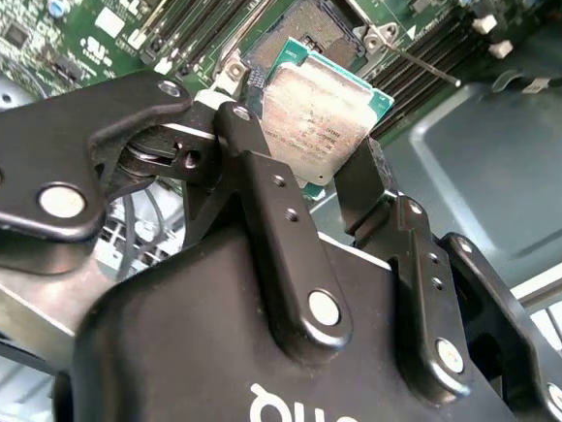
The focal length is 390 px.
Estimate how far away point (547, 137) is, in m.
0.193
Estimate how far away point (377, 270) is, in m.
0.094
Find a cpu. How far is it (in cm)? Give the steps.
Position in the image: (318, 121)
Edges: (264, 87), (356, 148)
Size in the image = sqrt((356 - 264)^2 + (148 - 87)^2) = 110 px
Actual size: about 4.5 cm
Depth = focal length * actual size / size in the image = 390 * 4.5 / 110 = 16.0 cm
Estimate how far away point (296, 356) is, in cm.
6.2
